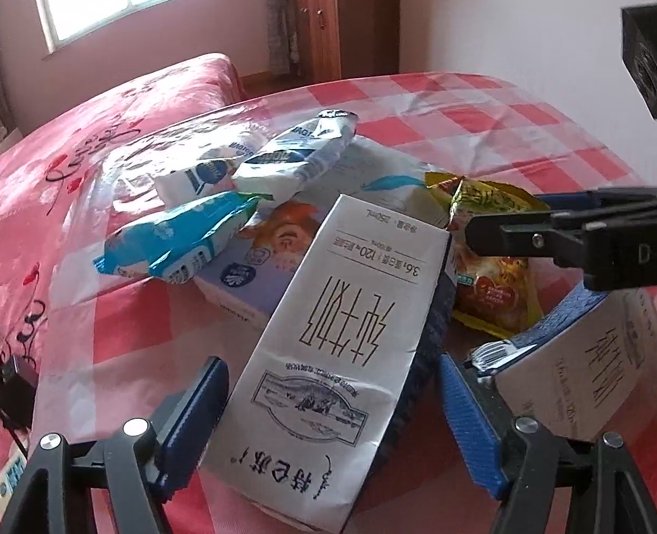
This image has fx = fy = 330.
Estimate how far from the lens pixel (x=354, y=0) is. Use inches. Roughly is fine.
44
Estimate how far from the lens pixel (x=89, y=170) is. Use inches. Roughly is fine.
12
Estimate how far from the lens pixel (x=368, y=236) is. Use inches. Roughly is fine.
5
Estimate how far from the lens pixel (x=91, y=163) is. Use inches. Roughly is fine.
22
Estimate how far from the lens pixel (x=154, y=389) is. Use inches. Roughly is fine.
6
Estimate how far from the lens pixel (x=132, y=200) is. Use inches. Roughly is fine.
10
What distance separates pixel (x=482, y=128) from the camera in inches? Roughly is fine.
11
